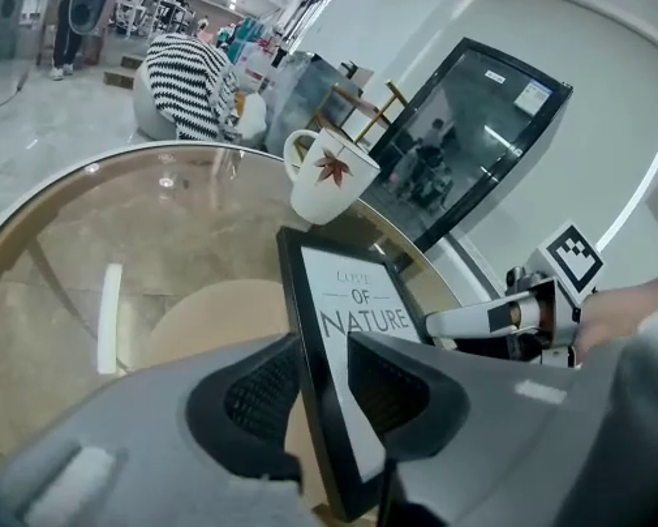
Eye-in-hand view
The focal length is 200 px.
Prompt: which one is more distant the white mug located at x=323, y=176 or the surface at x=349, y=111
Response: It would be the surface at x=349, y=111.

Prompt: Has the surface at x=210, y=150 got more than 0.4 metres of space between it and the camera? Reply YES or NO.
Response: NO.

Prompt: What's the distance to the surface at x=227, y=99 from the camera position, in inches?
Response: About 30.9 inches.

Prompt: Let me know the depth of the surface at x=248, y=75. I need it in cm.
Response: 133.3 centimetres from the camera.

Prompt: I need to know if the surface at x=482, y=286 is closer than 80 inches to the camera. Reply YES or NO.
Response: YES.

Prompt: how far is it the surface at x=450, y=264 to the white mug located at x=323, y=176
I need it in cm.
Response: Estimated: 105.4 centimetres.

